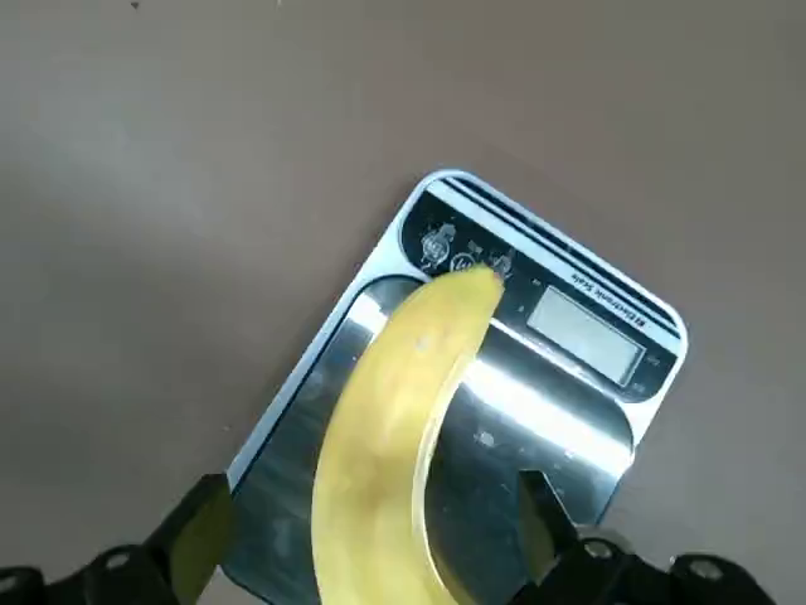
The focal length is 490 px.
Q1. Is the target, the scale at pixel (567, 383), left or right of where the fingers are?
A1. right

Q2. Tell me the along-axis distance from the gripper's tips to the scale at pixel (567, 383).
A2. 59 millimeters

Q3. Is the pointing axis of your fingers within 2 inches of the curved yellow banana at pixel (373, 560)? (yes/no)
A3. yes

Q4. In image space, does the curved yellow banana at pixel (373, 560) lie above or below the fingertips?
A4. below

